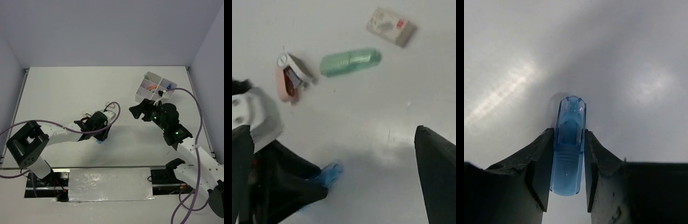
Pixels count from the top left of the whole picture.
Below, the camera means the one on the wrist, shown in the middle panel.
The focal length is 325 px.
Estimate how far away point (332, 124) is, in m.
0.405
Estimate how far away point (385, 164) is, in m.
0.347
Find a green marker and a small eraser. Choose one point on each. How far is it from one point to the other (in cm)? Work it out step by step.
Green marker: at (350, 62), depth ≈ 40.3 cm
Small eraser: at (393, 26), depth ≈ 37.4 cm
Difference across the image ≈ 6.2 cm
Depth difference = 40.3 - 37.4 = 2.9 cm
Total distance = √(difference across the image² + depth difference²) = √(6.2² + 2.9²) = 6.8 cm
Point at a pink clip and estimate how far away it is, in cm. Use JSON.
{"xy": [290, 76], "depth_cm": 44.8}
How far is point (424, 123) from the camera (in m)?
0.334
